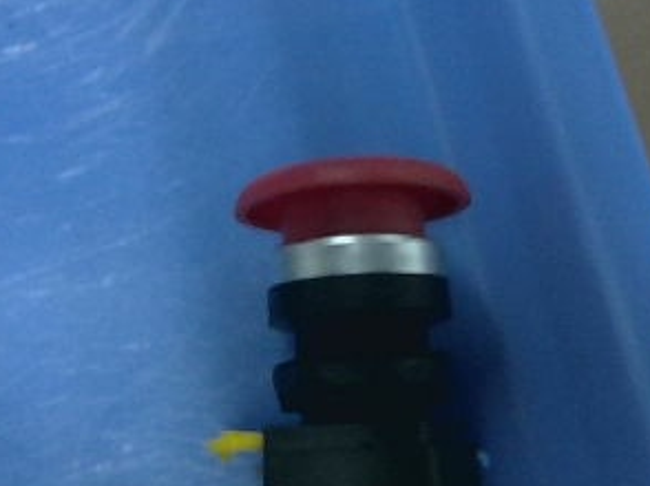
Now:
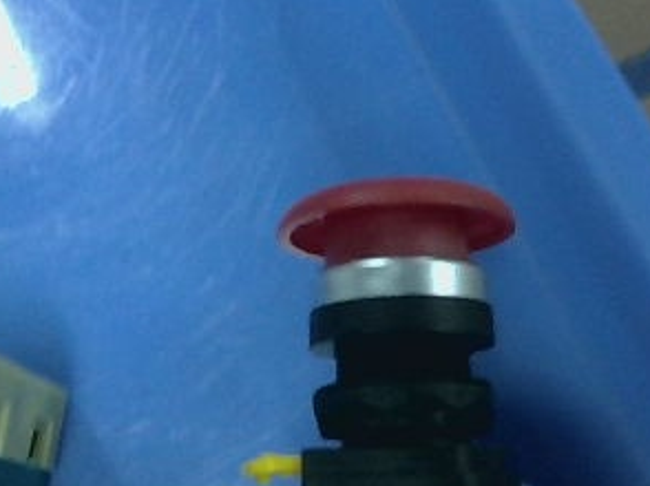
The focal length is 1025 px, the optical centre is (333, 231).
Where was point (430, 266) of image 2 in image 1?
moved
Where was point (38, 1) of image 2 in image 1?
out of view
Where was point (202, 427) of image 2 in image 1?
[54, 220]
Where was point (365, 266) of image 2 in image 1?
moved
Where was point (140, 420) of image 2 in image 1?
out of view
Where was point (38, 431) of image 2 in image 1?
out of view
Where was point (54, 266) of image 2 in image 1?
out of view
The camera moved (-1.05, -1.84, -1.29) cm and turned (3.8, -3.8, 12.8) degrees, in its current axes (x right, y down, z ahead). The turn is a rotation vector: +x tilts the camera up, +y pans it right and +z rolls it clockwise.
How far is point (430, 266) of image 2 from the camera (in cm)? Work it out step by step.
In image 1: it moved, so can't triangulate
Depth ≈ 15.4 cm
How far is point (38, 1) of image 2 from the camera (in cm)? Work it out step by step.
In image 1: out of view, so can't triangulate
Depth ≈ 23.7 cm
